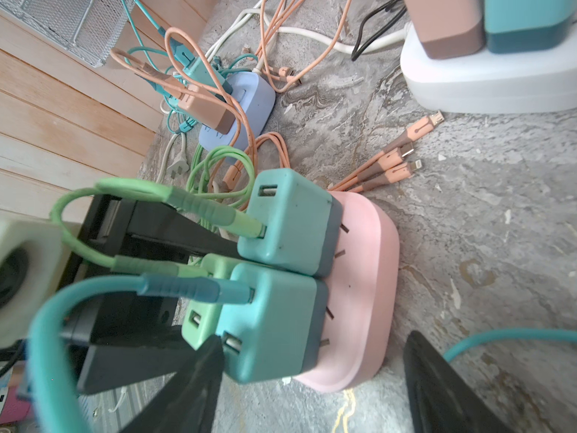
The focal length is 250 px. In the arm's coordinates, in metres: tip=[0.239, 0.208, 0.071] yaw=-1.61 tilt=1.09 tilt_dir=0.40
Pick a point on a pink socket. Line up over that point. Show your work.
Pink socket: at (357, 288)
Where the gripper would land: (343, 345)
Gap right in the image ≈ 0.010 m
Gap up in the image ≈ 0.021 m
Image right, in the arm's axes = (cos(yaw), sin(yaw)) = (cos(-1.61), sin(-1.61)) = (-0.039, -0.999)
Image up, in the arm's axes = (-sin(yaw), cos(yaw)) = (0.999, -0.039)
Move = gap right × image right + gap up × image up = 0.010 × (-0.039, -0.999) + 0.021 × (0.999, -0.039) = (0.021, -0.011) m
Goal = tip + move = (0.239, 0.208) + (0.021, -0.011) = (0.260, 0.197) m
Length of the move = √(0.021² + (-0.011)²) = 0.024 m
Lined up already (within 0.02 m)? 0.024 ≥ 0.02, so no
